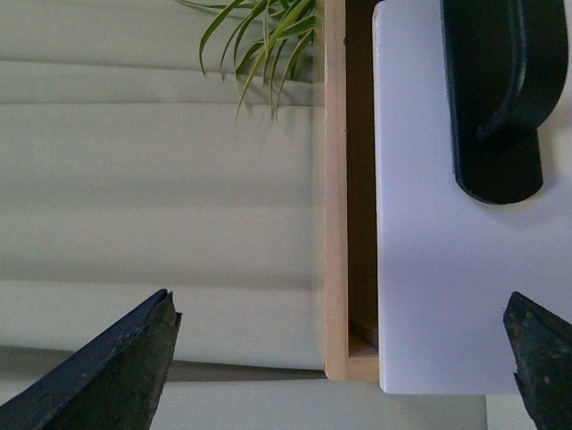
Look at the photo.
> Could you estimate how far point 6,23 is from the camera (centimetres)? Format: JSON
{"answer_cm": 54.6}
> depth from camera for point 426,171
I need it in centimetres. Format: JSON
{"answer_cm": 13.7}
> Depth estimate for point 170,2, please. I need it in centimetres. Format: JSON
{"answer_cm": 55.2}
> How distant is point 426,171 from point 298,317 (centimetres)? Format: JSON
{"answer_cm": 35.7}
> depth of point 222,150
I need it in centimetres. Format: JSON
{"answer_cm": 50.2}
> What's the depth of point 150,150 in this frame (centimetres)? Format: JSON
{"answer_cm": 49.9}
